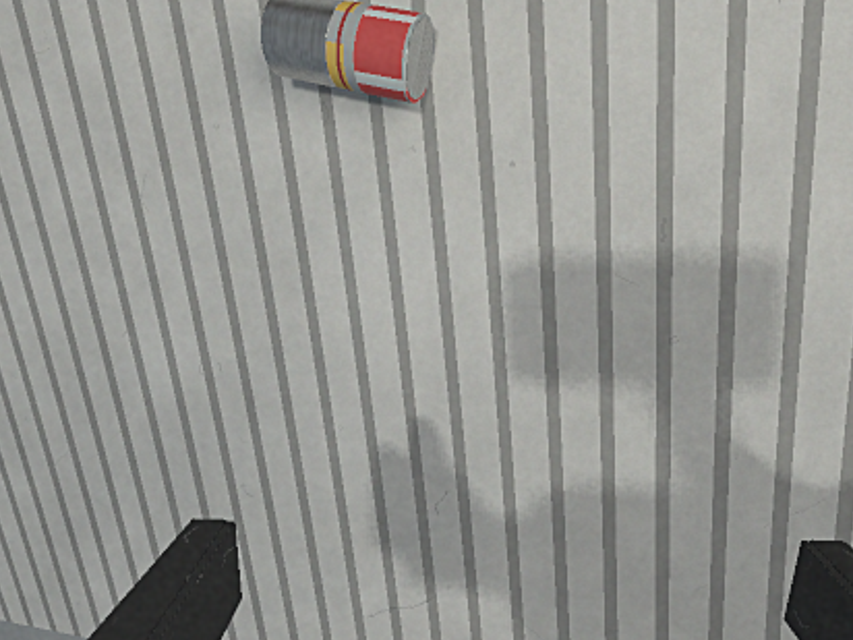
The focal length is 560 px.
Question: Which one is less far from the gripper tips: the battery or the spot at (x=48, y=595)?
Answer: The answer is the battery.

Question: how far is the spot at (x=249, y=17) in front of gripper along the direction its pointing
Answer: That'd be 149 millimetres.

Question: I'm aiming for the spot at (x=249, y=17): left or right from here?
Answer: Left, as far as I can tell.

